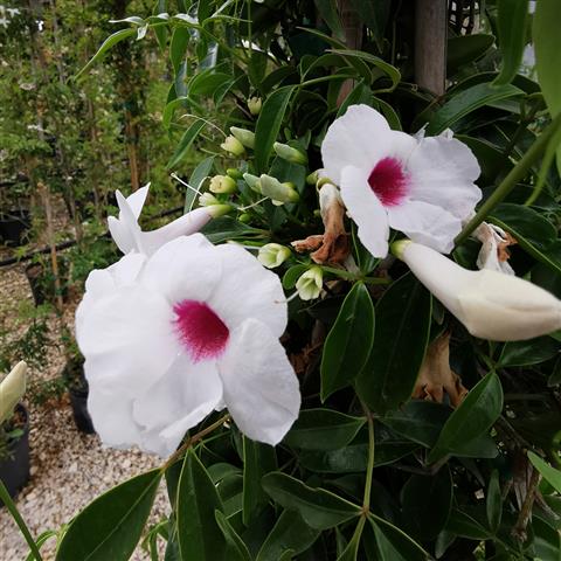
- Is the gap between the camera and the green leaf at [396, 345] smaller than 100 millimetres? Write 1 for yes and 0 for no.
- 0
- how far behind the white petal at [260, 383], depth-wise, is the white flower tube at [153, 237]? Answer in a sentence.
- I'd say 61 millimetres.
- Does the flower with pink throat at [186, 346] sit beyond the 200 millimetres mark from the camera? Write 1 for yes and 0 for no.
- 1
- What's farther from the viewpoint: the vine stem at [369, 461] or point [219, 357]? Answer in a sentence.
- The more distant is the vine stem at [369, 461].
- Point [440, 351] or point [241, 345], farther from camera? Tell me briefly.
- Probably point [440, 351].
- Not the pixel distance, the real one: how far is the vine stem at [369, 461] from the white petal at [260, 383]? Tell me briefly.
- Close to 84 millimetres.
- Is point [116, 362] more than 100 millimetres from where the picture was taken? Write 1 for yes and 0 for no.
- 1
